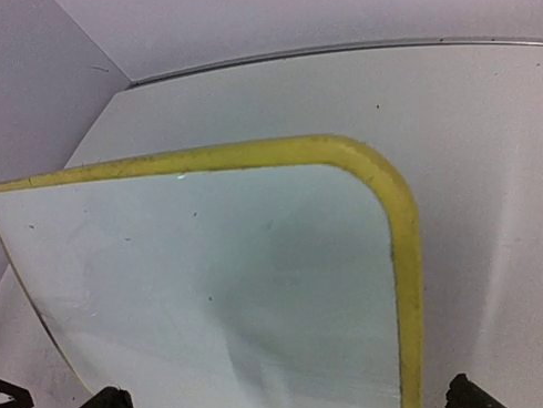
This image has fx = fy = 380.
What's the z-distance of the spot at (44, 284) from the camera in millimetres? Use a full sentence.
The spot at (44, 284) has a depth from the camera of 226 mm.

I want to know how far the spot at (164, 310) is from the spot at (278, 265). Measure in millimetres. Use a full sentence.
The direct distance between the spot at (164, 310) and the spot at (278, 265) works out to 71 mm.

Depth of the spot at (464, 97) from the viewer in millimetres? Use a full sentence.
Along the camera's viewing axis, the spot at (464, 97) is 314 mm out.

